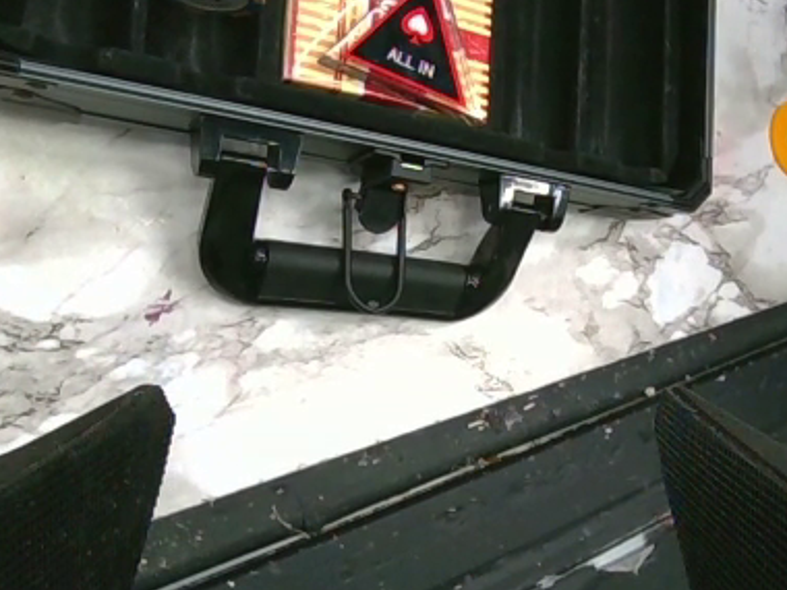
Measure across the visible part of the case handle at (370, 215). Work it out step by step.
Actual size ≈ 6.2 cm
Edges: (352, 312), (382, 155)
Size in the image = √((382 − 352)² + (312 − 155)²) = 160 px
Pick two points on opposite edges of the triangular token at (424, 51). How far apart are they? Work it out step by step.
Actual size ≈ 5.1 cm
Edges: (379, 6), (470, 96)
Size in the image = √((470 − 379)² + (96 − 6)²) = 128 px
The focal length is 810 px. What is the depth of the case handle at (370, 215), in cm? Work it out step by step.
Depth = focal length × actual size ÷ size in the image = 810 × 6.2 ÷ 160 = 31.4 cm
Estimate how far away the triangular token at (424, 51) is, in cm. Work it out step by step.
Depth = focal length × actual size ÷ size in the image = 810 × 5.1 ÷ 128 = 32.3 cm
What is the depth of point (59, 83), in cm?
24.7
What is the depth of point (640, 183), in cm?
37.3
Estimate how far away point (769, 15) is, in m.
0.492
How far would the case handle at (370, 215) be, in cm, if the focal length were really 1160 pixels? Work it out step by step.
Depth = focal length × actual size ÷ size in the image = 1160 × 6.2 ÷ 160 = 45.0 cm
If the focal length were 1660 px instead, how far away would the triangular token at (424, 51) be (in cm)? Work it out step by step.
Depth = focal length × actual size ÷ size in the image = 1660 × 5.1 ÷ 128 = 66.1 cm
